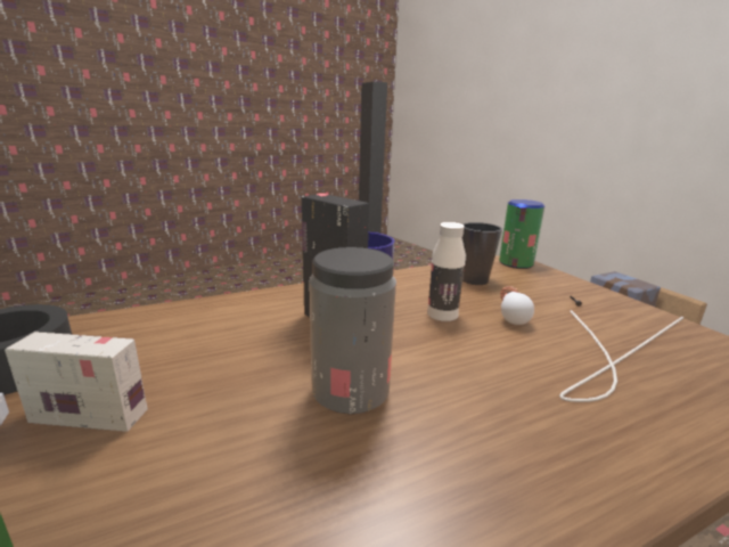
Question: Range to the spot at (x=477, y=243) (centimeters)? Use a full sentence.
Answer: The distance between the lens and the spot at (x=477, y=243) is 66.0cm.

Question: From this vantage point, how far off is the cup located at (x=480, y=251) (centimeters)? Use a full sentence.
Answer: The cup located at (x=480, y=251) is at a depth of 66.5cm.

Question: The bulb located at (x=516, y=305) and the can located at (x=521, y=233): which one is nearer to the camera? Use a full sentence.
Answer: Measured from the camera, the closer of the bulb located at (x=516, y=305) and the can located at (x=521, y=233) is the bulb.

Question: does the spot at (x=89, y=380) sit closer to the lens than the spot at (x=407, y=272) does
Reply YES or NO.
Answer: YES

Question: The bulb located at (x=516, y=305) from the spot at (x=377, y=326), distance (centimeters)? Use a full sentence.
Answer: The spot at (x=377, y=326) lies at a distance from the bulb located at (x=516, y=305) of about 26.7cm.

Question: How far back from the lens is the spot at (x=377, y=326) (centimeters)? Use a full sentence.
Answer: In camera coordinates, the spot at (x=377, y=326) has a depth of 34.9cm.

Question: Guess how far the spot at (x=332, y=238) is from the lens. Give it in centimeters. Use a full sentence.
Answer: From where the picture was taken, the spot at (x=332, y=238) is about 48.9cm away.

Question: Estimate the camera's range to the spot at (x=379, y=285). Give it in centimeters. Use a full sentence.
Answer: Measured from the camera, the spot at (x=379, y=285) is 34.3cm away.

